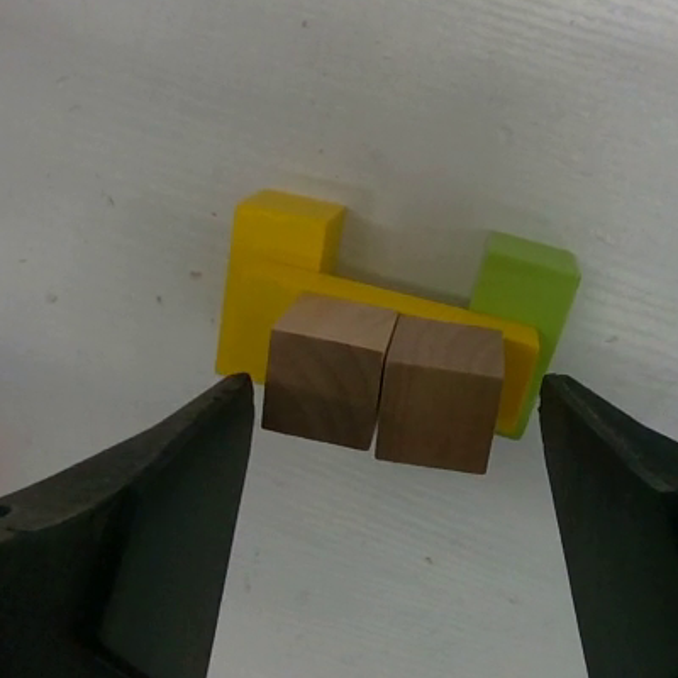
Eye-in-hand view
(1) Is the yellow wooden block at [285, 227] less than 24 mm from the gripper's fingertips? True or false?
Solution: false
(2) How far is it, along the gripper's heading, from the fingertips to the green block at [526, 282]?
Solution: 2.7 cm
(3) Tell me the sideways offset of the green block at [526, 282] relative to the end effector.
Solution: right 3.1 cm
